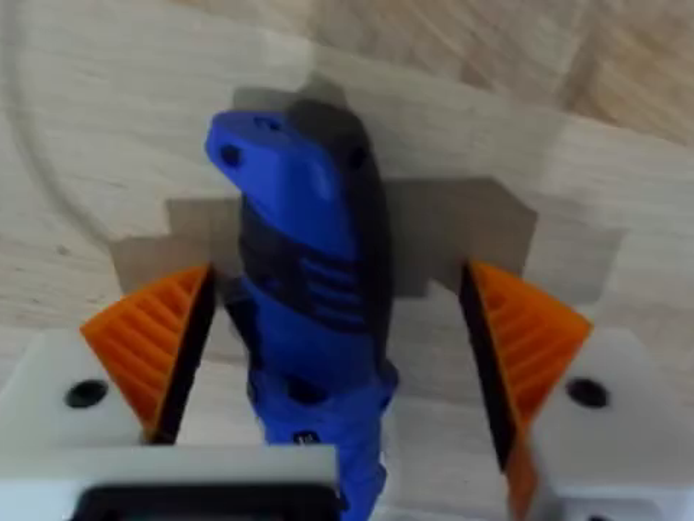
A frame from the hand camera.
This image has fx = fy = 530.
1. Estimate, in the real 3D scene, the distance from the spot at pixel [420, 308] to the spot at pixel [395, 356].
28 mm
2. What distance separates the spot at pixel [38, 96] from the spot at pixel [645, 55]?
182 mm
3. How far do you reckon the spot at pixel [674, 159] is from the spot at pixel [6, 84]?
213 mm
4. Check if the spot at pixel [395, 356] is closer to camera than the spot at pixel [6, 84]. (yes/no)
no
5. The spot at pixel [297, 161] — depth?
134 mm
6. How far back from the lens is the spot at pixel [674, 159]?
180 mm
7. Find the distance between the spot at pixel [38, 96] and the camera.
155 mm
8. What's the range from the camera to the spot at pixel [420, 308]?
212 mm
